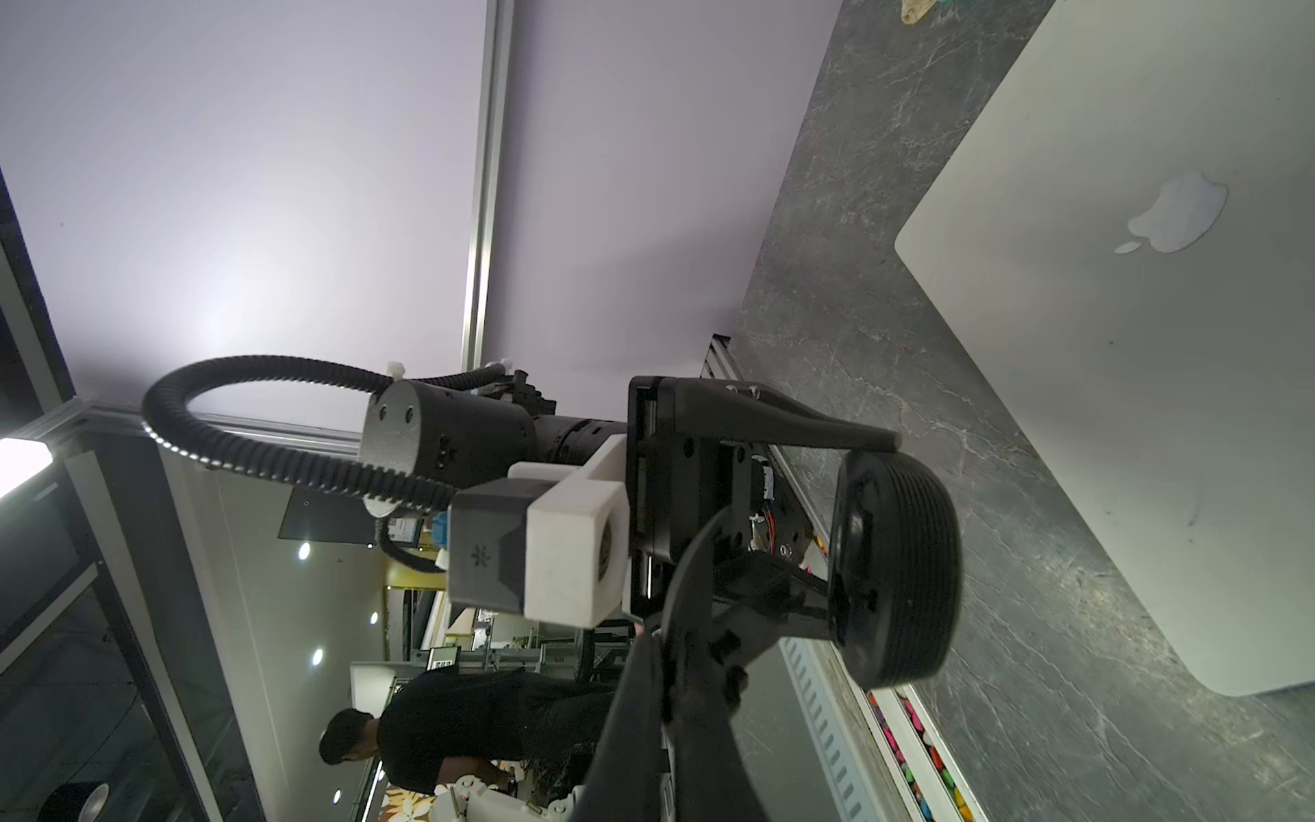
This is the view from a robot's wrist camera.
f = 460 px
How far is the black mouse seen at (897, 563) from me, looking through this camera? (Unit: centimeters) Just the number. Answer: 12.3
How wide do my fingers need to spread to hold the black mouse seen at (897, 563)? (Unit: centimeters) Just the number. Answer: 3.7
